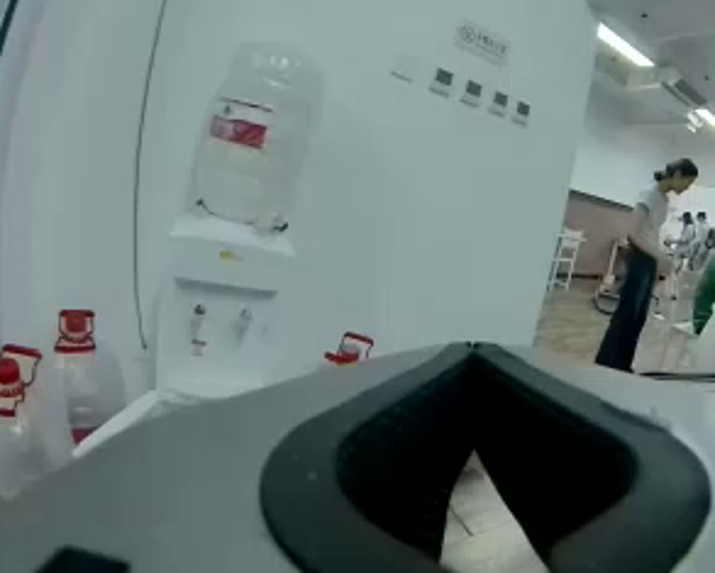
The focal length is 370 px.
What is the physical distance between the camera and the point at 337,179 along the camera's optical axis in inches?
45.47

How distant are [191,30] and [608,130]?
4.405 metres

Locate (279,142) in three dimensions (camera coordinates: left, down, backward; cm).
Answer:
(19.6, -32.7, -84.8)

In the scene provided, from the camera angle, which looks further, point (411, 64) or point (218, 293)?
point (411, 64)

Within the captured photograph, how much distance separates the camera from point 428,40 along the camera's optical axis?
3.428 feet

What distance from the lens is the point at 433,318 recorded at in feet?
4.741

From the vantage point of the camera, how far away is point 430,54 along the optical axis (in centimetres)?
106.8

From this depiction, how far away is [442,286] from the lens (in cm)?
141.1

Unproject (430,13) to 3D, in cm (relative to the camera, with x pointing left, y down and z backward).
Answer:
(-20.3, -91.7, -100.9)

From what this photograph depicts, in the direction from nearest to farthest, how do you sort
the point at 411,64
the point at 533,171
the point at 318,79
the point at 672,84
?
1. the point at 318,79
2. the point at 411,64
3. the point at 533,171
4. the point at 672,84

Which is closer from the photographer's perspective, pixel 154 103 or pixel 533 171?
pixel 154 103

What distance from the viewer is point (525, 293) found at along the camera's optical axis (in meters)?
1.568

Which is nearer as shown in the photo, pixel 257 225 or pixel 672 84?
pixel 257 225

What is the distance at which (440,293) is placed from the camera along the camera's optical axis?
141.7 cm

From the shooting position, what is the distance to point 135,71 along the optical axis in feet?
2.896

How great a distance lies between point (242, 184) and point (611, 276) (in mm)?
4883

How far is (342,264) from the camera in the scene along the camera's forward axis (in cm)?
126.1

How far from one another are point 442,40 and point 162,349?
1247 mm

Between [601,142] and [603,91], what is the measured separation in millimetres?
635

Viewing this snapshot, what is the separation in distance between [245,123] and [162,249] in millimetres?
484

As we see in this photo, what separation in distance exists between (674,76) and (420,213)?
12.659 feet

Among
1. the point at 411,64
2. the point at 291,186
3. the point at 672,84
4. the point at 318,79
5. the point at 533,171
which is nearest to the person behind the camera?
the point at 318,79

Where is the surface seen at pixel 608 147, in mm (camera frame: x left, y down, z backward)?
(-2966, -1547, -3484)
